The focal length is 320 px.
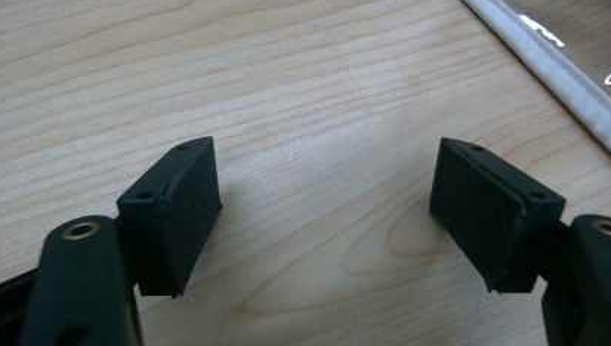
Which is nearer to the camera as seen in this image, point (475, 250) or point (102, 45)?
point (475, 250)

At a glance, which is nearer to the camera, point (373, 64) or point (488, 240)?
point (488, 240)

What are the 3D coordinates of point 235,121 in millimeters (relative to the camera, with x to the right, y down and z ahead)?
(-25, -19, 117)

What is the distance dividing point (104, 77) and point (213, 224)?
0.250 feet

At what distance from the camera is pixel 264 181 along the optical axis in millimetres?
107

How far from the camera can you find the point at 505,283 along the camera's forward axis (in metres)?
0.068

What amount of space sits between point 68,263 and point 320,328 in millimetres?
62

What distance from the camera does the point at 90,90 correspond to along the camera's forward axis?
12.2cm

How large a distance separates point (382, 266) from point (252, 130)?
0.208 ft

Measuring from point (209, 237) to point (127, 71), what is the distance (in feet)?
0.251

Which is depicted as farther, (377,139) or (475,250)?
(377,139)

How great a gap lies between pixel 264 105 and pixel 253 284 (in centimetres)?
6.3

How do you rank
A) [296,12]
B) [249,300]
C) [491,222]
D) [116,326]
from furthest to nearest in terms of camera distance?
[296,12] > [249,300] > [491,222] > [116,326]

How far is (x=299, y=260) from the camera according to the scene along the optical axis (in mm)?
97

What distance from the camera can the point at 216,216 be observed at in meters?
0.100

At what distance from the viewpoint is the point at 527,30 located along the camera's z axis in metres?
0.130

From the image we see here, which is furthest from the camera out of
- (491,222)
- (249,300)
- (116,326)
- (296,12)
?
(296,12)

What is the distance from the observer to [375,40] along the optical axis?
13.5 cm

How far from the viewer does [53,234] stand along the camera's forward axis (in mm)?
65

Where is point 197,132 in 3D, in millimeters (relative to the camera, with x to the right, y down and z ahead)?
(-39, -15, 115)

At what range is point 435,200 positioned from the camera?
100 millimetres

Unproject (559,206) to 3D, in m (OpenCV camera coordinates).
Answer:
(0.048, 0.006, 0.059)

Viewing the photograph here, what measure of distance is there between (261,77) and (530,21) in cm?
11.6
